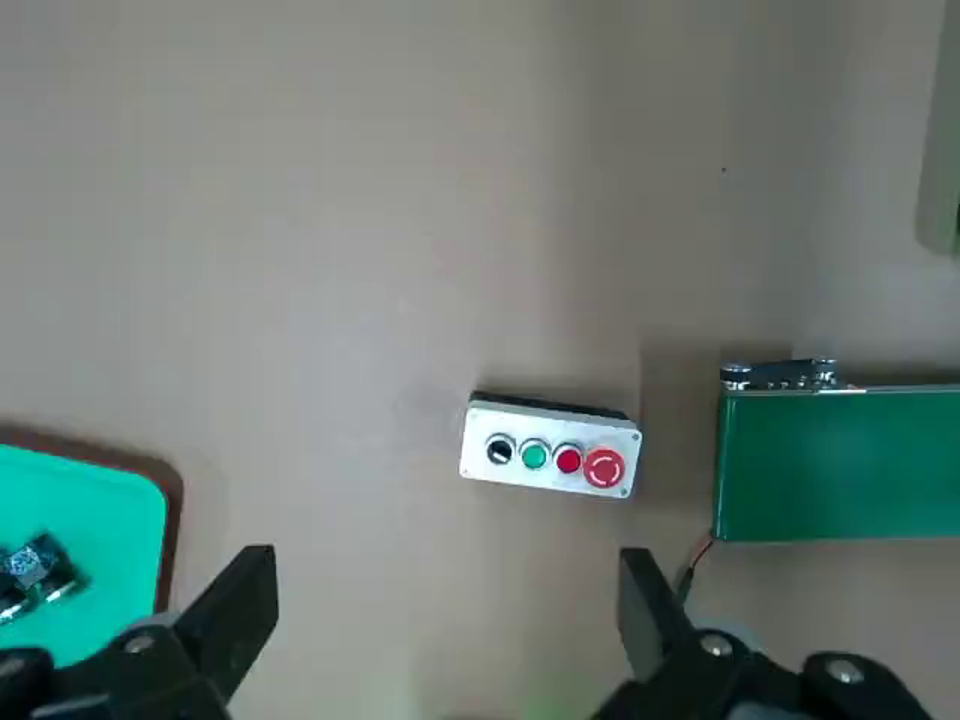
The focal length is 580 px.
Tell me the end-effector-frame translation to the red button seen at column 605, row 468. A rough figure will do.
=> Right 5 inches, down 4 inches, forward 15 inches
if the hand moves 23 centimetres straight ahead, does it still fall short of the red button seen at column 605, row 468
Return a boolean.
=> True
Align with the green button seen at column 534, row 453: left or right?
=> Right
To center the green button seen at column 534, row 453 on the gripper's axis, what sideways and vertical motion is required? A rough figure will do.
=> Right 2 inches, down 3 inches
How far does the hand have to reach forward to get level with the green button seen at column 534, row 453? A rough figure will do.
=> 15 inches
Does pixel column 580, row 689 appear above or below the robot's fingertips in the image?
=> Below
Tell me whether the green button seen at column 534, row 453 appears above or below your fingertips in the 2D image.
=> Above
